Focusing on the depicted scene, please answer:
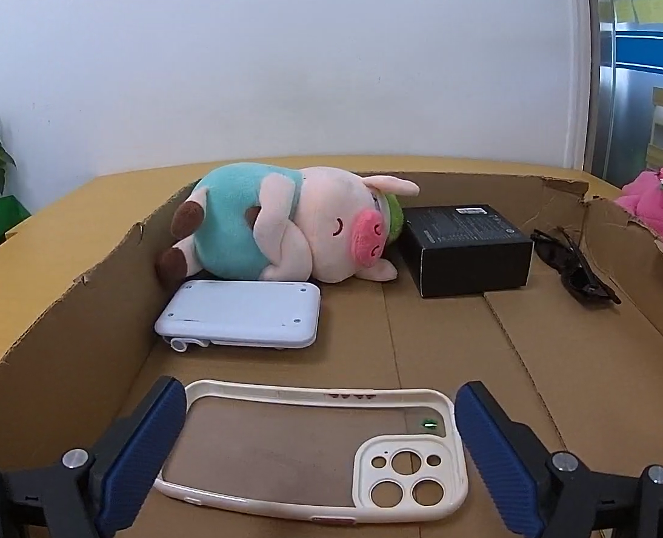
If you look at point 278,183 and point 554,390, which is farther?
point 278,183

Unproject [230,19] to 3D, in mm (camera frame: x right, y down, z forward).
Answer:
(-226, -578, 692)

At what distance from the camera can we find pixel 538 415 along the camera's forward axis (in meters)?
0.18

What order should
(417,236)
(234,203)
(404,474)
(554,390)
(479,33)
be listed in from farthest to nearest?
(479,33)
(417,236)
(234,203)
(554,390)
(404,474)

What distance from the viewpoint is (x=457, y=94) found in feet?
2.60

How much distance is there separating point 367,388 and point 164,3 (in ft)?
3.06

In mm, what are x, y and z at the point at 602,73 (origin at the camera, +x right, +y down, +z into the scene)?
(755, -545, 716)

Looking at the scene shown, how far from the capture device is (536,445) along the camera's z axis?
0.236 feet

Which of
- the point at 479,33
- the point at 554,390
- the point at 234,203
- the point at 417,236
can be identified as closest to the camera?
the point at 554,390

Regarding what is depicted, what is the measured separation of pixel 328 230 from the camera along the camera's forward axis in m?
0.27

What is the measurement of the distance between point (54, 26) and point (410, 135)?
1.01 metres

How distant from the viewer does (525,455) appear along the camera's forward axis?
0.07 m

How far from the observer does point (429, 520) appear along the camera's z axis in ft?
0.43

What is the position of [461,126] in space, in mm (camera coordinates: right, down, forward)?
(323, -353, 831)

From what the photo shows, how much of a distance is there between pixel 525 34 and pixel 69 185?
50.80 inches

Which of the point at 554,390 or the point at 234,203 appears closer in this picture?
the point at 554,390

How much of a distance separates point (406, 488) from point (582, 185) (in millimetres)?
378

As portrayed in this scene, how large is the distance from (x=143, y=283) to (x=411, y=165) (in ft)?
2.13

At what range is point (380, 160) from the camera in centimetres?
80.5

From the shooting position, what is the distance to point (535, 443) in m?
0.07

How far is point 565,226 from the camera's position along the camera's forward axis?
1.228ft

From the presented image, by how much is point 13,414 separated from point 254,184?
0.22m

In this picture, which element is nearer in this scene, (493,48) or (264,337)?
(264,337)
